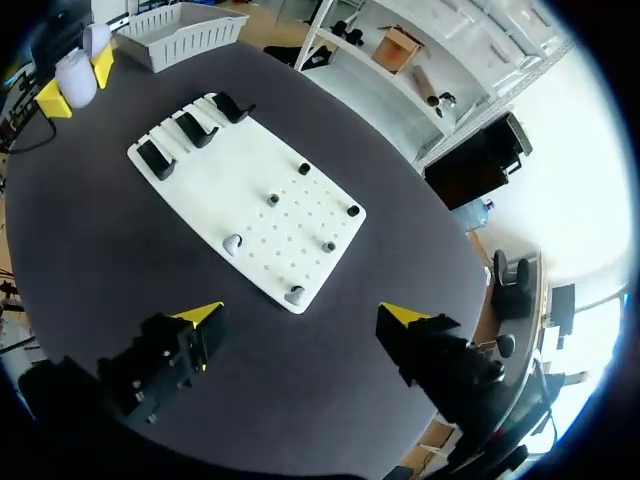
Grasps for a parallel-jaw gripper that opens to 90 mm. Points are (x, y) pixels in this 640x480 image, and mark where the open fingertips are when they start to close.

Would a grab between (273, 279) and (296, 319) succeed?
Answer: Yes

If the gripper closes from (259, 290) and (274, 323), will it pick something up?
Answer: No

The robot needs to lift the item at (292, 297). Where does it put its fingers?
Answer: [[282, 281], [297, 312]]

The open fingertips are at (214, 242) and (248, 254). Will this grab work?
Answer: Yes

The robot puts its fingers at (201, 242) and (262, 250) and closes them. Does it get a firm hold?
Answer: Yes

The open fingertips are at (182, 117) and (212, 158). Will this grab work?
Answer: Yes

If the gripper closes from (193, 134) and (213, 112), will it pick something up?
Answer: No

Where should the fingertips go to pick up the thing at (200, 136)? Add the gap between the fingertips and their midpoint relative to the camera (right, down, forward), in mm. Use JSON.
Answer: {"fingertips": [[183, 146], [208, 127]], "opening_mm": 42, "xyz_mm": [-137, -120, 215]}

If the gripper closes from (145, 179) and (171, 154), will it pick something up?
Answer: Yes

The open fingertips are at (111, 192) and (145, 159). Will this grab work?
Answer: No

